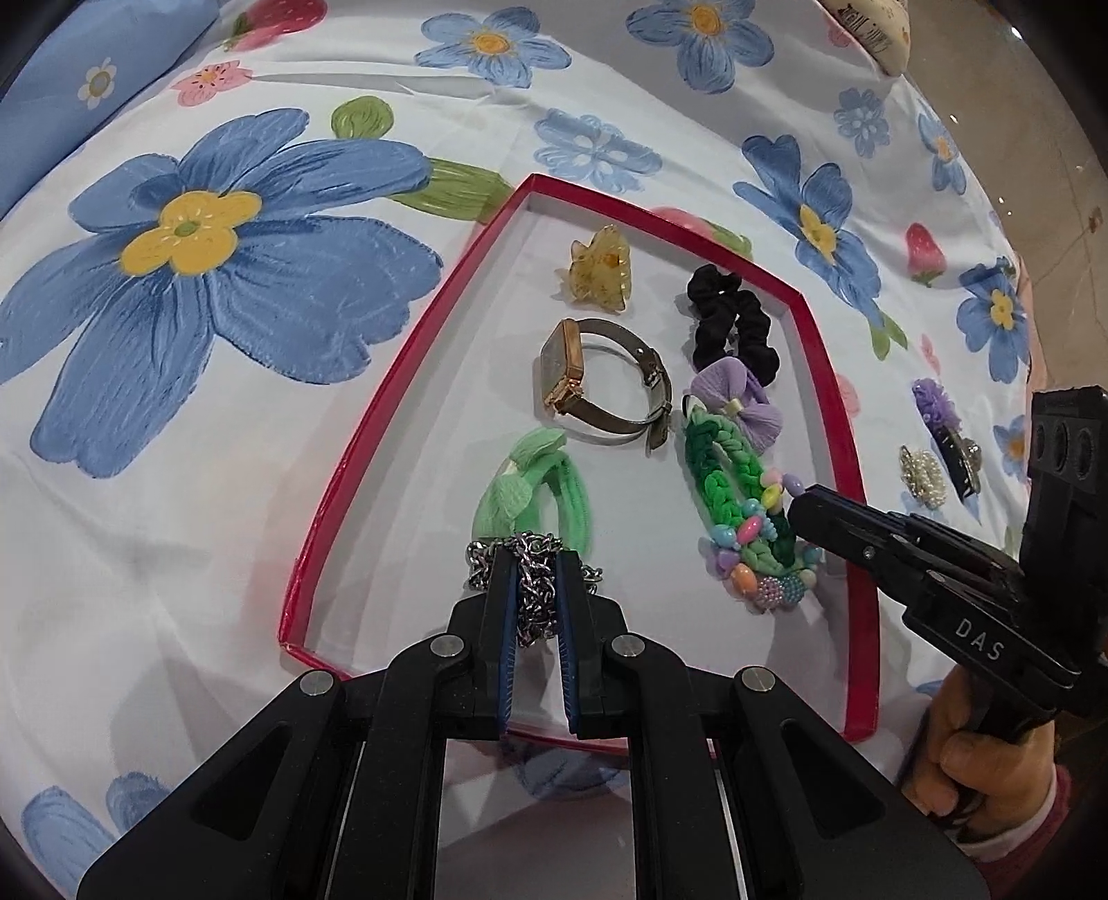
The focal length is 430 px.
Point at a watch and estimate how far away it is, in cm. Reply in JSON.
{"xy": [563, 361], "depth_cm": 15.9}
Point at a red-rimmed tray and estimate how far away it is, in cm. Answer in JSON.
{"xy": [544, 210], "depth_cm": 24.6}
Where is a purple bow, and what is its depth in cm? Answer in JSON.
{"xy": [728, 388], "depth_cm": 18.7}
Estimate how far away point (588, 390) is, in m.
0.18
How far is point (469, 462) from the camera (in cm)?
14.9
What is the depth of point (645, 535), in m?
0.15
